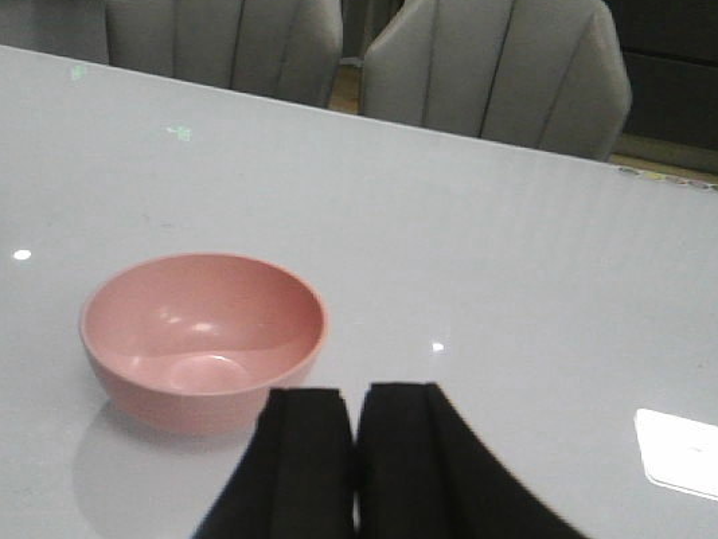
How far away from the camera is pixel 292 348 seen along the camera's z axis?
400 mm

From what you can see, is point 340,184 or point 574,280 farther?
point 340,184

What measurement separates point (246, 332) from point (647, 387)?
0.905ft

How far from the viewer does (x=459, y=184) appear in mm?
733

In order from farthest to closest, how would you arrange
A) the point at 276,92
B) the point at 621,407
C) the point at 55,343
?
the point at 276,92, the point at 621,407, the point at 55,343

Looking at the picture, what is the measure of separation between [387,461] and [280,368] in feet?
1.028

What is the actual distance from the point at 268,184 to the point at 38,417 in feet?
1.163

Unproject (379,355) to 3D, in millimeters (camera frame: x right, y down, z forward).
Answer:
(14, 59, 452)

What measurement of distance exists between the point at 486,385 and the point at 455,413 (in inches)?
13.75

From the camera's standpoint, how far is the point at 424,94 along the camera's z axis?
4.133 feet

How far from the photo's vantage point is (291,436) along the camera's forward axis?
95mm

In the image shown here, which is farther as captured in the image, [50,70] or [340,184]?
[50,70]

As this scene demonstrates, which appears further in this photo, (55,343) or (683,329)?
(683,329)

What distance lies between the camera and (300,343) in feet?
1.291

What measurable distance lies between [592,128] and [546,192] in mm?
489

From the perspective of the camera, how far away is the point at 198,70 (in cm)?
136.2

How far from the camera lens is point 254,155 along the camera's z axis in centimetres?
72.3

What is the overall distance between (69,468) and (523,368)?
29.2cm

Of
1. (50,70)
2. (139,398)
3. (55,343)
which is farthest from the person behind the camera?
(50,70)

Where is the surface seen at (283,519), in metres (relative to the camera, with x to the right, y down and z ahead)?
(-0.009, 0.029, 0.078)

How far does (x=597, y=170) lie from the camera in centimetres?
83.0

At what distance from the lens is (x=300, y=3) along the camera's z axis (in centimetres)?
126.8

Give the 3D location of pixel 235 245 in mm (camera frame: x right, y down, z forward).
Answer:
(-103, -20, 550)
